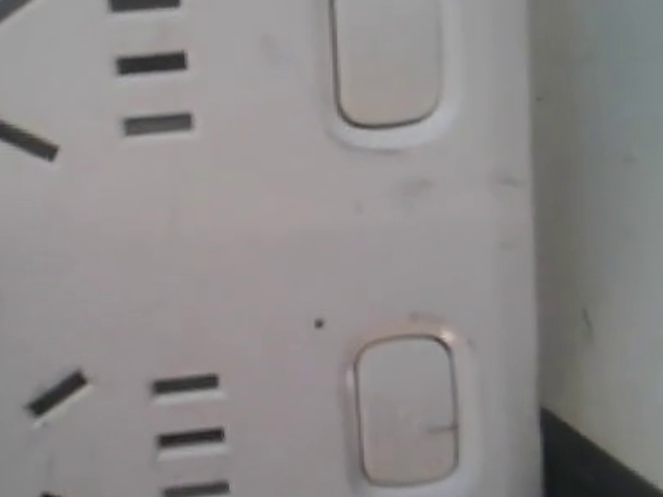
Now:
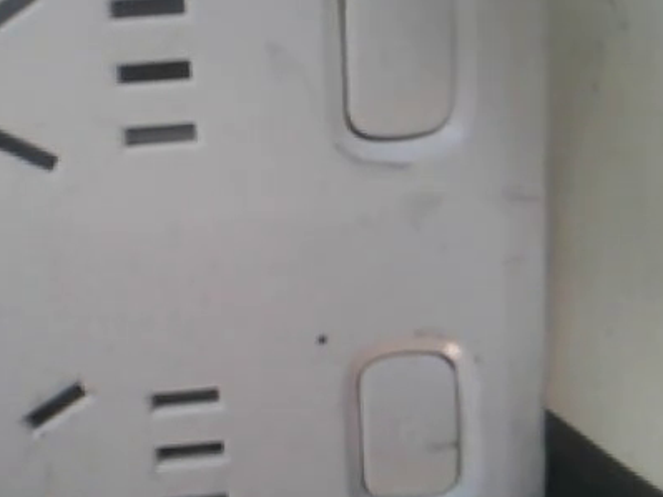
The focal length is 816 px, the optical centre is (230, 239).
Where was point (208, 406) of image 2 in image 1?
moved
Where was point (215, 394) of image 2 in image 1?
moved
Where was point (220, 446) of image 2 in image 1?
moved
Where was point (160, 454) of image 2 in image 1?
moved
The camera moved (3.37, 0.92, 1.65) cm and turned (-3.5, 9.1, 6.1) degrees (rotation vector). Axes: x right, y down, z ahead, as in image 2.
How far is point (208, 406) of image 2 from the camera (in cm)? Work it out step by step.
In image 1: it moved, so can't triangulate
Depth ≈ 7.4 cm
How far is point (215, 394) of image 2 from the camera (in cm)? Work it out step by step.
In image 1: it moved, so can't triangulate
Depth ≈ 7.4 cm
